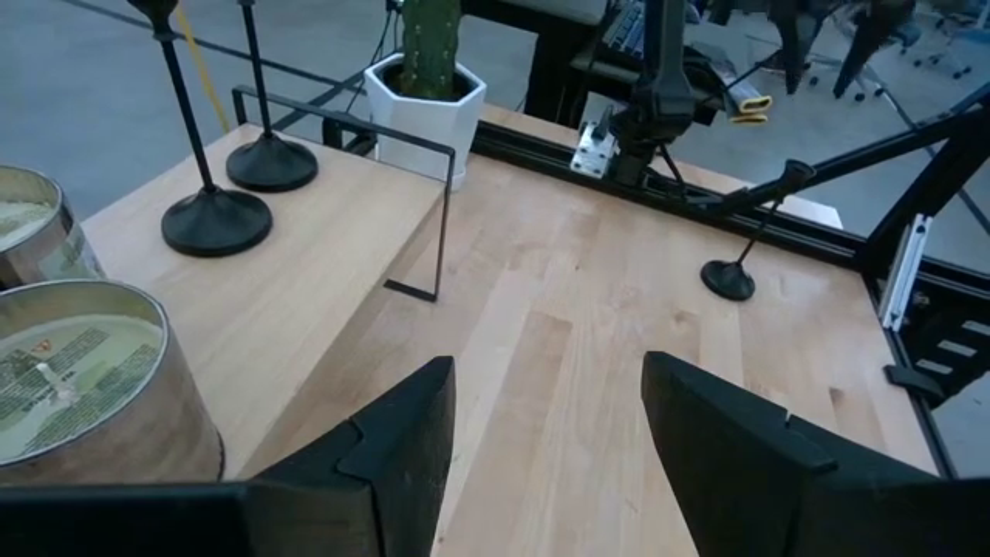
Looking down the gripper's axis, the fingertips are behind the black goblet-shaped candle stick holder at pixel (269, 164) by 12 in.
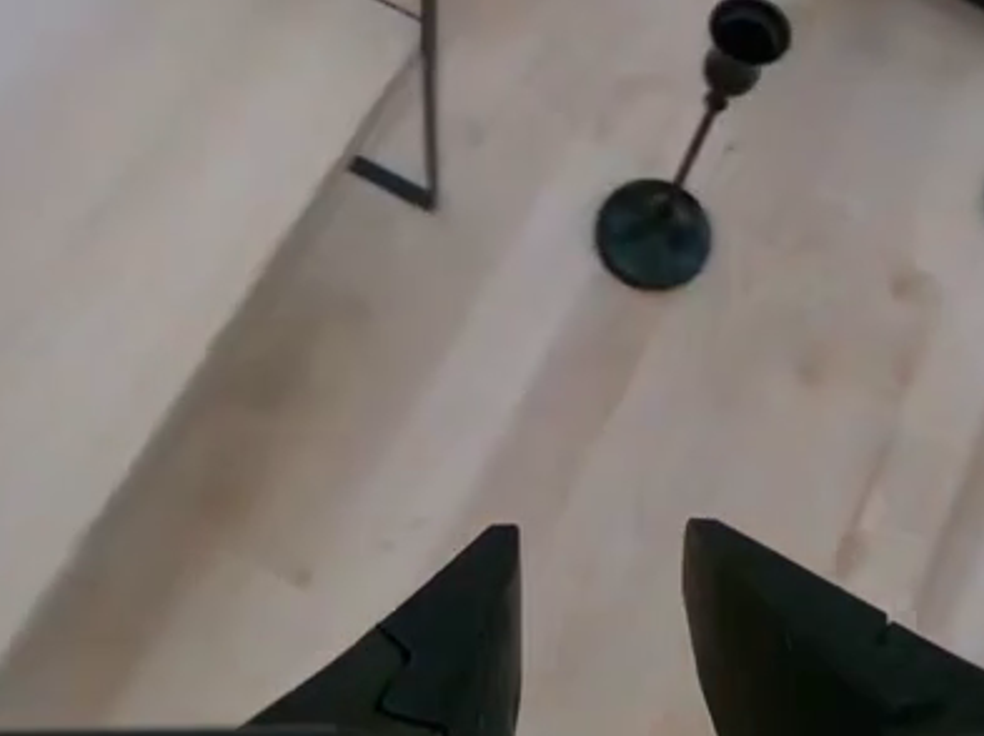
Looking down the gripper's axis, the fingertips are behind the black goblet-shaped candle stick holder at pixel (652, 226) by 15 in.
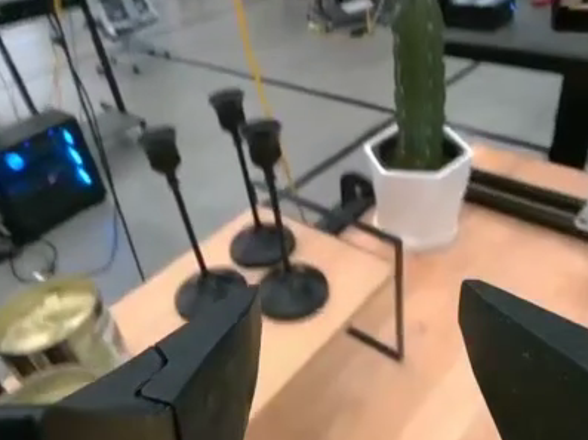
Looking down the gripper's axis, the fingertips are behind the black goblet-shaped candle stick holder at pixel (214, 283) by 12 in.
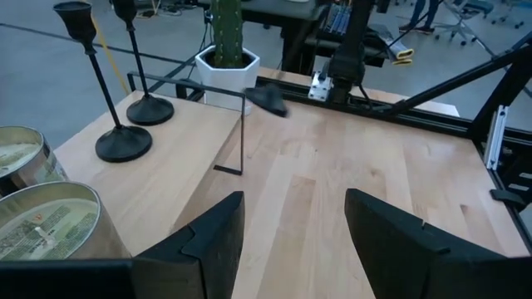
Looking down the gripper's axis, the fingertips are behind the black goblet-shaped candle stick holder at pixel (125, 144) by 9 in.
